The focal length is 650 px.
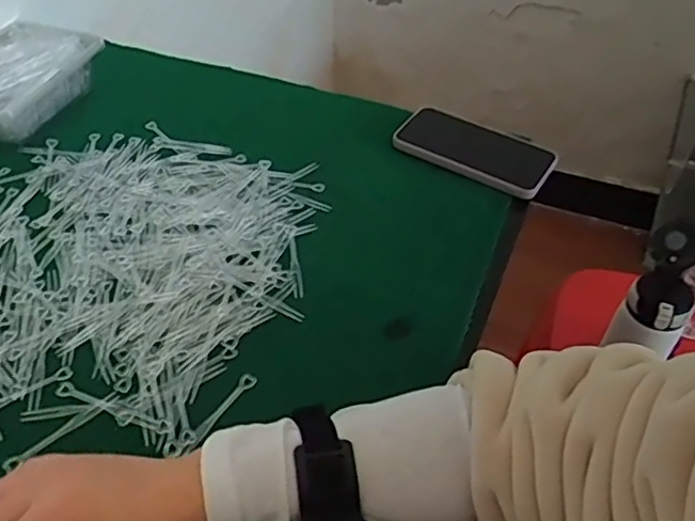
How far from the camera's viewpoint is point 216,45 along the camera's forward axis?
1207mm

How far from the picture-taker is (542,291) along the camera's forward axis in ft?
4.950

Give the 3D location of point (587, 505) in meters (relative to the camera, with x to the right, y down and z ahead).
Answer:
(0.118, 0.121, 0.325)

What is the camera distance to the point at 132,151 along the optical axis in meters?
0.674

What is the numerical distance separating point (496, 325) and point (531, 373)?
44.50 inches

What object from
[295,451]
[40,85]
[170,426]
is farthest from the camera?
[40,85]

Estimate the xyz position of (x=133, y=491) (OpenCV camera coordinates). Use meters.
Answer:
(-0.118, 0.127, 0.353)

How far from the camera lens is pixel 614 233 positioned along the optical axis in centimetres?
161.7

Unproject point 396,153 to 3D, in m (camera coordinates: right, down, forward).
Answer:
(0.051, -0.111, 0.676)

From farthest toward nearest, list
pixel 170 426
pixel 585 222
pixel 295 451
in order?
pixel 585 222, pixel 170 426, pixel 295 451

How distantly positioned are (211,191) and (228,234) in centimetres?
6.1

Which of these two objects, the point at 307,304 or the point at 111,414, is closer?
the point at 111,414

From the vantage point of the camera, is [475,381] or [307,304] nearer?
[475,381]

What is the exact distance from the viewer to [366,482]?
39.7 cm

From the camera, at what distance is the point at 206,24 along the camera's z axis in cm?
116.7

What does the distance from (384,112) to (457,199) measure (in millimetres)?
142

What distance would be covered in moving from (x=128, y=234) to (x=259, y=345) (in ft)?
0.574

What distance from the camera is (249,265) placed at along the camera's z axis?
1.842ft

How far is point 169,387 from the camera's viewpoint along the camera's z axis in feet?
1.572

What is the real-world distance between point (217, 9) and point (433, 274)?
806 millimetres

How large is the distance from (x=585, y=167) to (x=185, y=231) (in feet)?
4.351

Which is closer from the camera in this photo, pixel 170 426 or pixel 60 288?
pixel 170 426

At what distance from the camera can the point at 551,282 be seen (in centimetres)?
152.0
